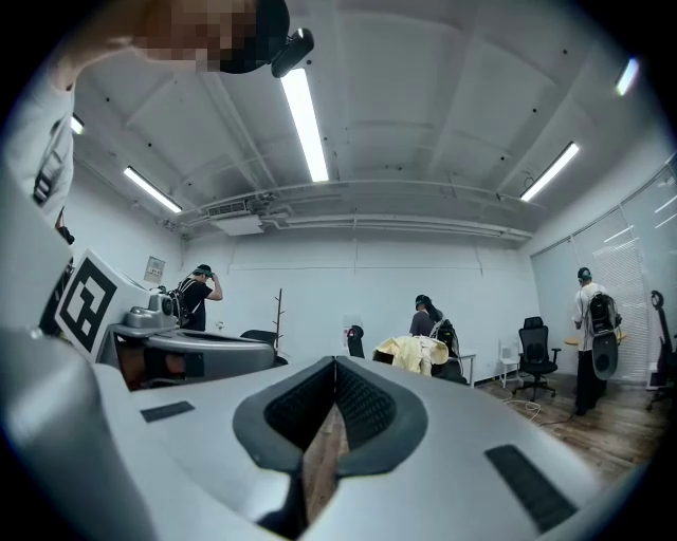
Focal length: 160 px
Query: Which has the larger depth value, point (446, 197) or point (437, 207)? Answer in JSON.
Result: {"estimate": "point (437, 207)"}
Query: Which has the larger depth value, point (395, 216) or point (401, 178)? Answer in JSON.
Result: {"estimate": "point (401, 178)"}
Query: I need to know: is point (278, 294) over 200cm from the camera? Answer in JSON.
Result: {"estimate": true}
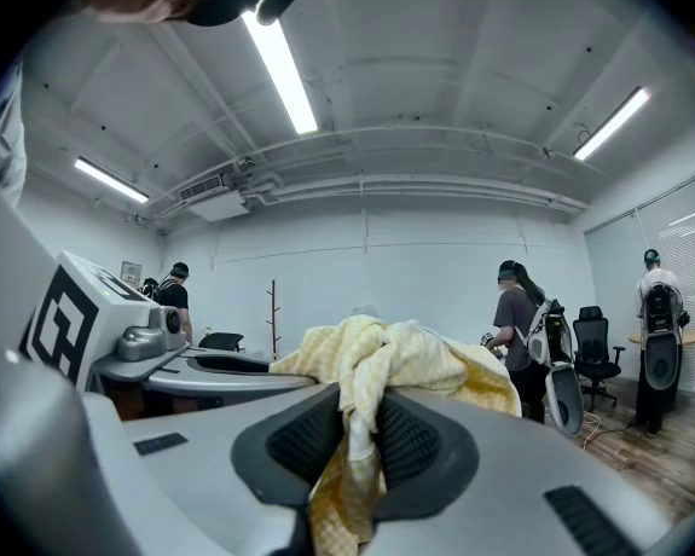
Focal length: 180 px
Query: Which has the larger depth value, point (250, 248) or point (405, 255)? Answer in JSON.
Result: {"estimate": "point (250, 248)"}
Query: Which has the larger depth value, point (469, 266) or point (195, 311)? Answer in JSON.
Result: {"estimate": "point (195, 311)"}
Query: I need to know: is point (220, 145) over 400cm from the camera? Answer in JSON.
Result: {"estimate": false}
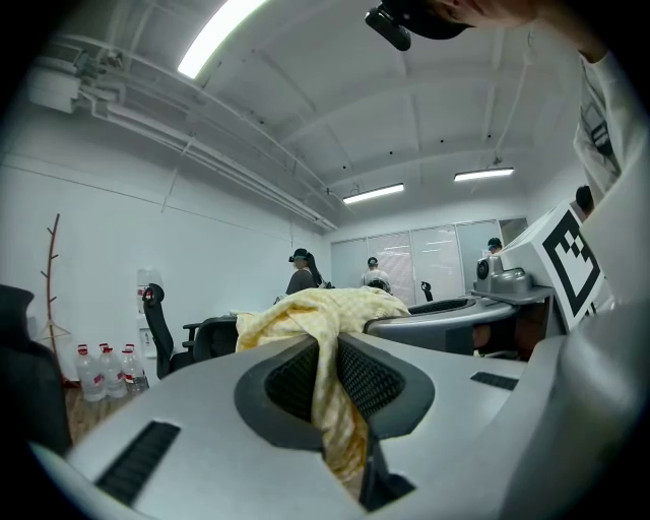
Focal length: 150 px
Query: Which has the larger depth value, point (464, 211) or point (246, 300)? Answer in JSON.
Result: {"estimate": "point (464, 211)"}
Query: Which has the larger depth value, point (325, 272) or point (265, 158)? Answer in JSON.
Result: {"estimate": "point (325, 272)"}
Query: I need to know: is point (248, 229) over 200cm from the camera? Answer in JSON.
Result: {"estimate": true}
